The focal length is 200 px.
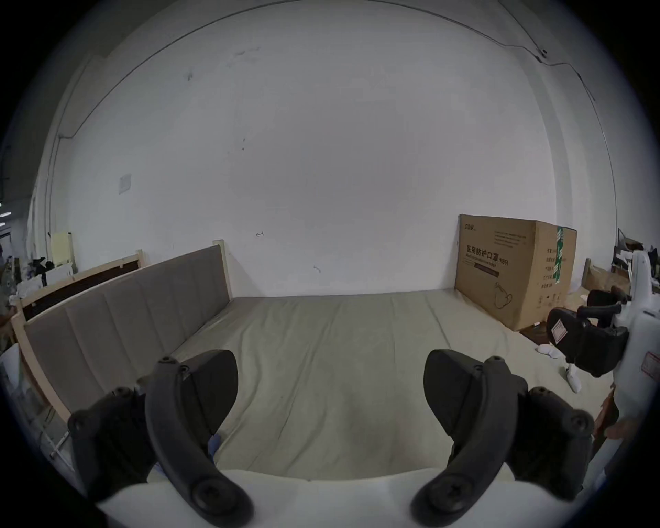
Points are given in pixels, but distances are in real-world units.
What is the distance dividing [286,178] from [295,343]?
2.817 ft

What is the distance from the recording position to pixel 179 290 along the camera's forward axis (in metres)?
0.678

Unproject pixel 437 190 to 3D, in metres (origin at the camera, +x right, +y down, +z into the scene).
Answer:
(0.648, -0.453, 1.020)

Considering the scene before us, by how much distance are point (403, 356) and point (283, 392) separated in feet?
1.321

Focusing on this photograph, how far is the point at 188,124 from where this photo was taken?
2.962 feet

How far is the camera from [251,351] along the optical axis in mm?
645

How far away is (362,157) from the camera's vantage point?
987 mm

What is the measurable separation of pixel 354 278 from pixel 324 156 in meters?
0.732

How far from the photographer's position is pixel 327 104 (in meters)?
0.901

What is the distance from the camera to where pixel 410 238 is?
109.7 cm

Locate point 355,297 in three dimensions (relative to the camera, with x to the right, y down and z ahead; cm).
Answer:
(14.4, 19.1, 111.4)

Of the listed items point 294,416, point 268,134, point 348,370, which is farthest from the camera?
point 268,134

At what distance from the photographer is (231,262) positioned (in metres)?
1.145

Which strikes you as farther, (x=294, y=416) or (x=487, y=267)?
(x=487, y=267)

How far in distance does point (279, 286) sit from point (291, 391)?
2.525 feet

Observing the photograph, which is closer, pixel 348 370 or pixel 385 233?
pixel 348 370

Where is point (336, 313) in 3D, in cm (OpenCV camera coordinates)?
(3.1, 23.8, 93.9)

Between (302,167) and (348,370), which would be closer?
(348,370)

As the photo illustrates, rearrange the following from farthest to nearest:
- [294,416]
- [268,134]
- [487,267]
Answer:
[268,134] > [487,267] > [294,416]

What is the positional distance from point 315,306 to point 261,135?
105.0 centimetres

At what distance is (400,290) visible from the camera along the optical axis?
1.183 m

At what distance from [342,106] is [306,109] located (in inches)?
8.47

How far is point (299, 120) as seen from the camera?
0.931 meters
